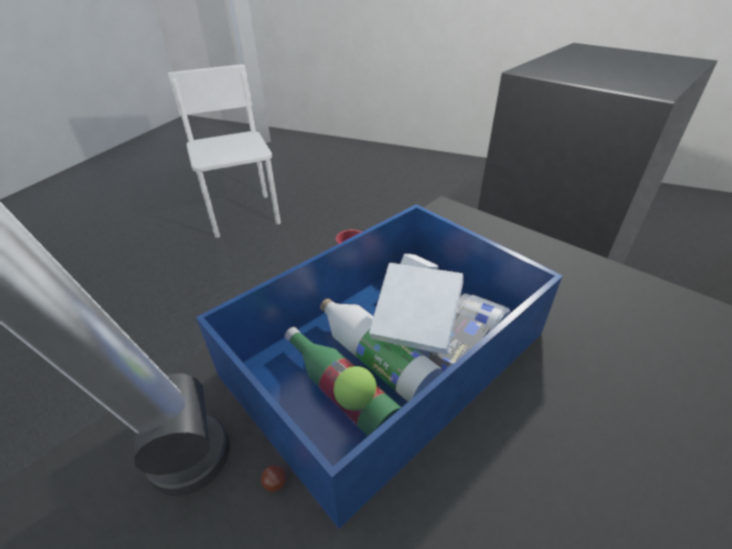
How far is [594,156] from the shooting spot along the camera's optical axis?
1.50m

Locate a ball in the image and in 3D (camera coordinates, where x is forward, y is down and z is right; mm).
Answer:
(273,478), at (677, 327, -149)

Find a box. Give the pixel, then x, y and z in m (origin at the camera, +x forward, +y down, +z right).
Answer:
[417,307], at (0.809, 0.064, 0.099)

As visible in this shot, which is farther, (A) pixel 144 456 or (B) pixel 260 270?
(B) pixel 260 270

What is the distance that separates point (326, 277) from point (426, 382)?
333 mm

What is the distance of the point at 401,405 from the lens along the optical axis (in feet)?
2.68

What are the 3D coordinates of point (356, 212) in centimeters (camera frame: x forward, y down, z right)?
(278.3, -40.8, -6.3)

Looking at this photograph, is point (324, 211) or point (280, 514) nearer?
point (280, 514)

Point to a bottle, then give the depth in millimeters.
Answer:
(380, 353), 818 millimeters

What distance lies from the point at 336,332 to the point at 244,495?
1.120ft

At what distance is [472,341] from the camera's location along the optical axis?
84.5cm

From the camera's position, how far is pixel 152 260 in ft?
7.89

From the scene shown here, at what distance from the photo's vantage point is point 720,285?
7.106 feet

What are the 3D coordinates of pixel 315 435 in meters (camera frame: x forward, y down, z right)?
(0.772, 0.294, -0.093)

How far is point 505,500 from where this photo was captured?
0.68 metres

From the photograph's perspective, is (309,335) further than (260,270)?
No

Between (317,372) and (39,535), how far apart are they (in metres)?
0.49

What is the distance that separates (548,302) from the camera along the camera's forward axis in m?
0.88

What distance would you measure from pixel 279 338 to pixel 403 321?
0.31 m

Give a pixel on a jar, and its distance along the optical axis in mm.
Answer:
(482, 311), 913 mm

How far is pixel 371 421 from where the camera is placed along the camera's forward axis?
0.72 m
